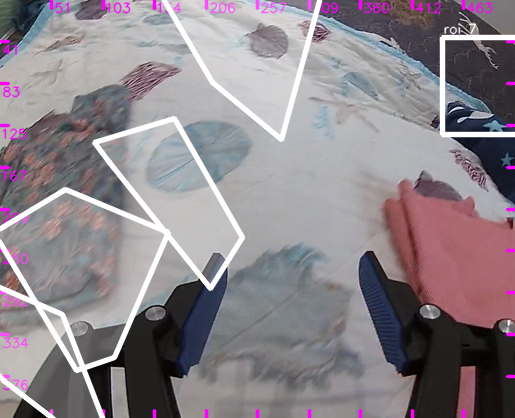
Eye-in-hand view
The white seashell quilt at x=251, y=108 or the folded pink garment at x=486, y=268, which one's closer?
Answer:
folded pink garment
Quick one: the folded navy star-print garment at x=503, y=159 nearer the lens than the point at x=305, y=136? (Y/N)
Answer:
N.
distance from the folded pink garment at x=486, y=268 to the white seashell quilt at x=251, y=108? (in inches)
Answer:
13
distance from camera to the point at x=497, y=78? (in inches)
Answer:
30
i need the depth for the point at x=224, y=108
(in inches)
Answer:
13
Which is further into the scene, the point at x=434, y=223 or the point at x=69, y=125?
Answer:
point at x=69, y=125
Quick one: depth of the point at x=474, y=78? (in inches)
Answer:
30
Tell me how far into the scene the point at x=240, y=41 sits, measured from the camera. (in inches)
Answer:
23
